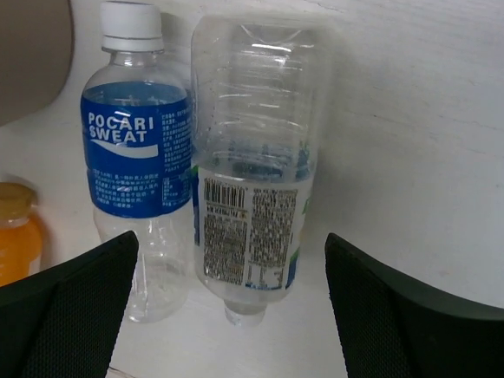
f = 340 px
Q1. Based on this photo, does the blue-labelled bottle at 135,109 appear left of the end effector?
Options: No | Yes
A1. Yes

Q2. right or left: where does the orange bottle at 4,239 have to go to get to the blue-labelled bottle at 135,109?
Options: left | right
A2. right

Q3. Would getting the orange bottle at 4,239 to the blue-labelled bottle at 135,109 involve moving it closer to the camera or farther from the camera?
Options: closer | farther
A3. closer

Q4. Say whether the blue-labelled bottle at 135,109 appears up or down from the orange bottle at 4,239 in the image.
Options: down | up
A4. up

